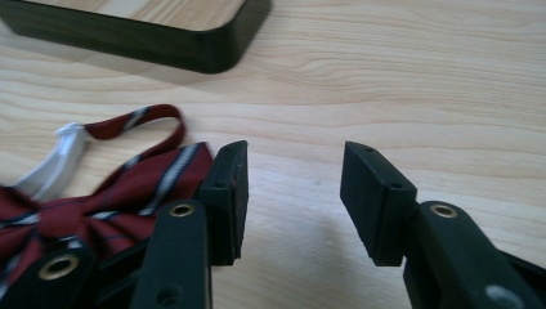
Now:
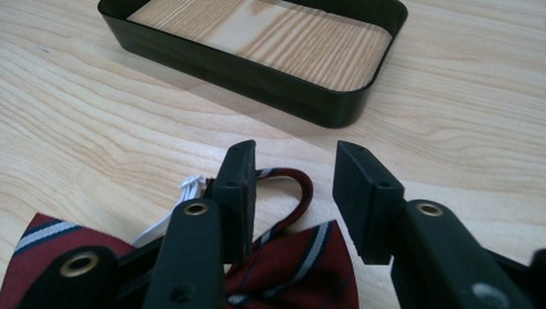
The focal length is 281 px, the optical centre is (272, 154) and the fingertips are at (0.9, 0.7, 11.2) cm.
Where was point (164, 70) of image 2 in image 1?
[55, 47]
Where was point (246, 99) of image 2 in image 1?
[136, 62]
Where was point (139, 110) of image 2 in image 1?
[28, 84]
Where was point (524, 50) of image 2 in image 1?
out of view
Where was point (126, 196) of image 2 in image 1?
[10, 159]
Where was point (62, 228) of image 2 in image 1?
out of view
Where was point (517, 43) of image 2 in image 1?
out of view
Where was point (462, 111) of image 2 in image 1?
[331, 44]
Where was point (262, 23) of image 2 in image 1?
out of view
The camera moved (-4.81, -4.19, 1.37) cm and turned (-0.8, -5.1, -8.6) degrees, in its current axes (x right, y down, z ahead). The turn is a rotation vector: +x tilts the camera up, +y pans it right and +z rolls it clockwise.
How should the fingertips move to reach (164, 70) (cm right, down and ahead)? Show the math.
Match in image 1: (55, 47)
Lens distortion: small
With the camera's turn undone = (55, 47) rotated by (0.8, 5.1, 8.6) degrees = (108, 21)
Disparity in x = 108 - 164 = -56 px
Pixels from centre = 108 - 272 = -164 px
Depth = (focal length * move right - pixels from centre * move ahead) / disparity = (281 * (-4.81) - (-164) * 1.37) / (-56) = (-1351.61 - (-224.68)) / (-56) = -1126.93 / (-56) = 20.1 cm
Right of the camera = (x - centre x) * depth / focal length = (164 - 272) * 20.1 / 281 = -7.7 cm
Down from the camera = (y - centre y) * depth / focal length = (70 - 154) * 20.1 / 281 = -6.0 cm
From the fingertips = (right, down, depth) - fingertips = (-7.7, -6.0, 20.1) - (0.9, 0.7, 11.2) = (-8.6, -6.7, 8.9) cm
Between the fingers? no
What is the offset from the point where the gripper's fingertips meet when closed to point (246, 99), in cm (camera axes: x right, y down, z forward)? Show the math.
Match in image 1: (136, 62)
Lens distortion: small
With the camera's turn undone = (136, 62) rotated by (0.8, 5.1, 8.6) degrees = (180, 44)
Disparity in x = 180 - 246 = -66 px
Pixels from centre = 180 - 272 = -92 px
Depth = (focal length * move right - pixels from centre * move ahead) / disparity = (281 * (-4.81) - (-92) * 1.37) / (-66) = (-1351.61 - (-126.04)) / (-66) = -1225.57 / (-66) = 18.6 cm
Right of the camera = (x - centre x) * depth / focal length = (246 - 272) * 18.6 / 281 = -1.7 cm
Down from the camera = (y - centre y) * depth / focal length = (99 - 154) * 18.6 / 281 = -3.6 cm
From the fingertips = (right, down, depth) - fingertips = (-1.7, -3.6, 18.6) - (0.9, 0.7, 11.2) = (-2.6, -4.3, 7.4) cm
Between the fingers? no
